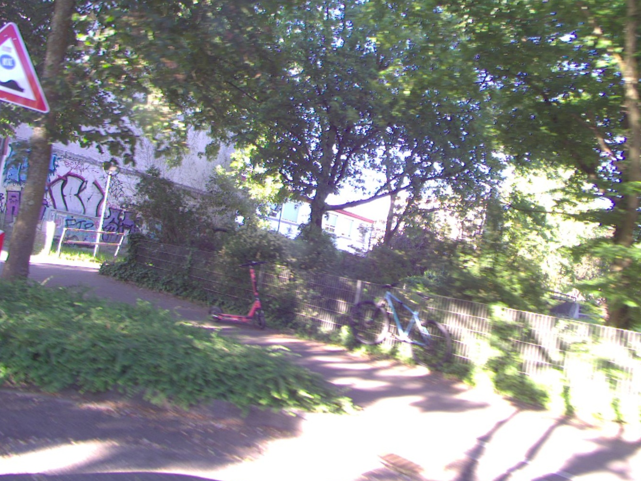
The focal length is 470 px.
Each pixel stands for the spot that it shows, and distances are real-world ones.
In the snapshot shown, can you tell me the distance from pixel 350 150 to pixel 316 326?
837cm

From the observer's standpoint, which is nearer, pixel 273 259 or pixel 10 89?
pixel 10 89

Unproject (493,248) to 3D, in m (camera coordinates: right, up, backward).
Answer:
(3.12, -0.14, -8.28)

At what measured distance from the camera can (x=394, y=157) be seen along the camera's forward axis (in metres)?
19.6

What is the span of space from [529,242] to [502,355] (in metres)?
2.21

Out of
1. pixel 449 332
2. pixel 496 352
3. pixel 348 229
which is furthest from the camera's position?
pixel 348 229

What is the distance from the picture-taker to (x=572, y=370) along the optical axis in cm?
672

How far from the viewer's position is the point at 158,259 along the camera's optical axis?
13227 millimetres

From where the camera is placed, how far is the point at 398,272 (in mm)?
10855

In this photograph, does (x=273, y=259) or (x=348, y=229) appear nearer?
(x=273, y=259)

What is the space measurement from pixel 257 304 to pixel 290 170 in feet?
19.5

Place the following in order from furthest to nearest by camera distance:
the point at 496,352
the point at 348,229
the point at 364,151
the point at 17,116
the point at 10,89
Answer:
1. the point at 348,229
2. the point at 364,151
3. the point at 17,116
4. the point at 496,352
5. the point at 10,89

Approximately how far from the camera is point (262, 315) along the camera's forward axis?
8.69 m

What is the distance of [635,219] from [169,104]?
7112 mm

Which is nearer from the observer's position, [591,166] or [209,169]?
[591,166]

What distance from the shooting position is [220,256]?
10.9 metres

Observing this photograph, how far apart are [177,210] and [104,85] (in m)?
8.10

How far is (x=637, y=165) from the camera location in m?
6.96

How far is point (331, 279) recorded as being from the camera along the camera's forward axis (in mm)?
9064

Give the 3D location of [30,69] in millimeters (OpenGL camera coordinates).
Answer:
(-2898, 1638, -4955)

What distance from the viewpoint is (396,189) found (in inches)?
717

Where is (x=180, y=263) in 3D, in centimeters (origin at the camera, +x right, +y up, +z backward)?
(-380, -61, -1308)

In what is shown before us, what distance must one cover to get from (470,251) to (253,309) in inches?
159
